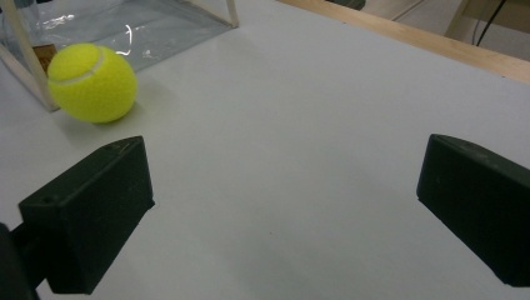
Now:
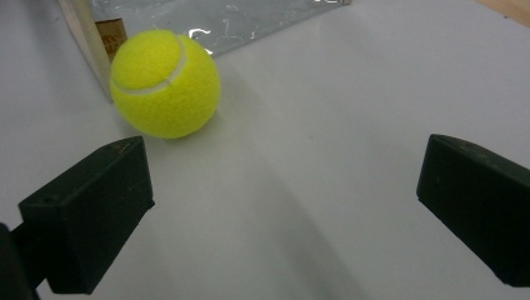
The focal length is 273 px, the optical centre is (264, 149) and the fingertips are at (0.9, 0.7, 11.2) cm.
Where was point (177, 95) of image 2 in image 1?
[100, 81]
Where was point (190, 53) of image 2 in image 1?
[107, 53]
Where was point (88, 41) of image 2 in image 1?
[27, 66]
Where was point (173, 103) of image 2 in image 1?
[97, 86]
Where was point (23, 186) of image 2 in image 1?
out of view
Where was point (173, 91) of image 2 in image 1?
[96, 78]
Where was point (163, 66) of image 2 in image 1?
[87, 62]
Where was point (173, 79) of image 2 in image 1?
[95, 69]
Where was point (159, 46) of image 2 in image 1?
[83, 50]
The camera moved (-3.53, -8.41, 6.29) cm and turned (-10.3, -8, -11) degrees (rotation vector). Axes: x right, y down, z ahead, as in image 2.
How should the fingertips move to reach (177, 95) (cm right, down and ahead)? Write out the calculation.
Same point in image 1: (100, 81)
Lens distortion: small
With the camera's turn undone = (100, 81) rotated by (10.3, 8, 11) degrees = (159, 5)
Parallax in y = 5 − 95 = -90 px
Pixels from centre = 5 − 149 = -144 px
Depth = (focal length × move down − pixels from centre × move ahead) / parallax = (273 × (-8.41) − (-144) × 6.29) / (-90) = (-2295.93 − (-905.76)) / (-90) = -1390.17 / (-90) = 15.4 cm
Right of the camera = (x − centre x) × depth / focal length = (177 − 264) × 15.4 / 273 = -4.9 cm
Down from the camera = (y − centre y) × depth / focal length = (95 − 149) × 15.4 / 273 = -3.0 cm
Offset = (right, down, depth) − fingertips = (-4.9, -3.0, 15.4) − (0.9, 0.7, 11.2) = (-5.8, -3.7, 4.2) cm
Between the fingers? no
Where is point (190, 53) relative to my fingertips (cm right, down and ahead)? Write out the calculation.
Same point in image 1: (107, 53)
Lens distortion: small
With the camera's turn undone = (107, 53) rotated by (10.3, 8, 11) degrees = (168, -24)
Parallax in y = -24 − 53 = -77 px
Pixels from centre = -24 − 149 = -173 px
Depth = (focal length × move down − pixels from centre × move ahead) / parallax = (273 × (-8.41) − (-173) × 6.29) / (-77) = (-2295.93 − (-1088.17)) / (-77) = -1207.76 / (-77) = 15.7 cm
Right of the camera = (x − centre x) × depth / focal length = (190 − 264) × 15.7 / 273 = -4.3 cm
Down from the camera = (y − centre y) × depth / focal length = (53 − 149) × 15.7 / 273 = -5.5 cm
Offset = (right, down, depth) − fingertips = (-4.3, -5.5, 15.7) − (0.9, 0.7, 11.2) = (-5.2, -6.2, 4.5) cm
Between the fingers? no
